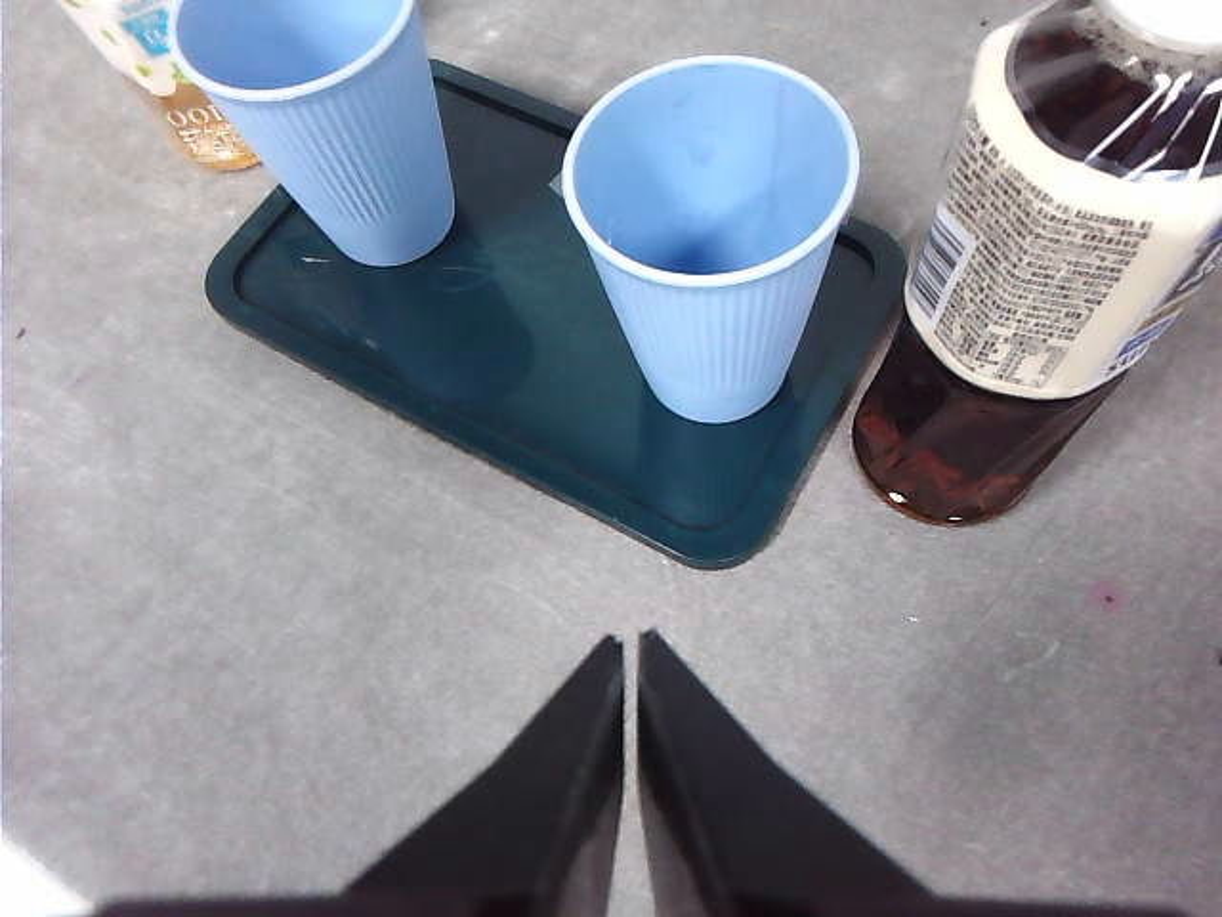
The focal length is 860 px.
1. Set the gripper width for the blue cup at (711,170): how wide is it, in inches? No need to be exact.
3 in.
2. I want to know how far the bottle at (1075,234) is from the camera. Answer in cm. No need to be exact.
17 cm.
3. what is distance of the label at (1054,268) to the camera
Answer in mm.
180 mm.
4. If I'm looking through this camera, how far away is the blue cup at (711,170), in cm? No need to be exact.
29 cm.
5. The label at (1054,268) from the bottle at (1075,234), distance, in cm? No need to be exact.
1 cm.
